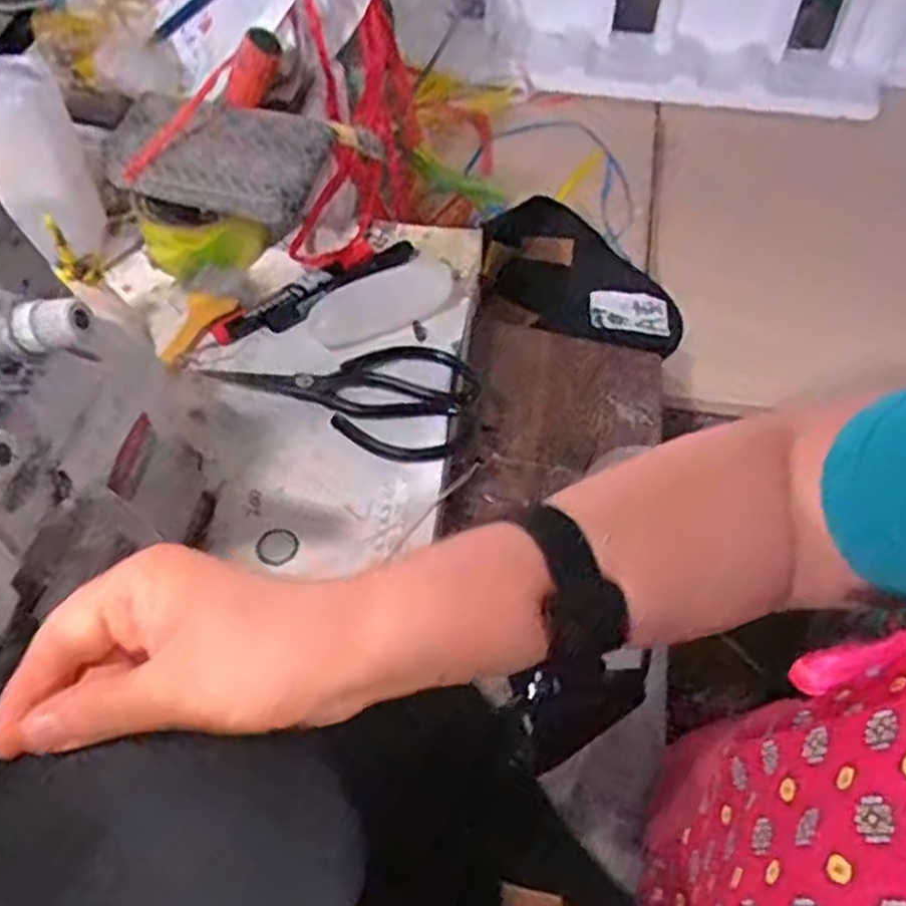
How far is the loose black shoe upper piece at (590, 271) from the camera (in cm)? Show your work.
Edge pixels: (497, 214), (664, 358)
Real size across the view ~ 21.6 cm
Size in the image = sqrt((664 - 497)**2 + (358 - 214)**2) = 221 px
Focal length ~ 800 px
Depth = focal length * real size / size in the image = 800 * 21.6 / 221 = 78.2 cm
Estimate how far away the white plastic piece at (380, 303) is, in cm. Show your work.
Edge pixels: (307, 332), (453, 276)
Real size across the view ~ 11.5 cm
Size in the image = sqrt((453 - 307)**2 + (332 - 276)**2) = 156 px
Depth = focal length * real size / size in the image = 800 * 11.5 / 156 = 59.0 cm
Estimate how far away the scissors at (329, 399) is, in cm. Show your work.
Edge pixels: (201, 374), (474, 374)
Real size across the view ~ 19.0 cm
Size in the image = 474 - 201 = 273 px
Depth = focal length * real size / size in the image = 800 * 19.0 / 273 = 55.7 cm
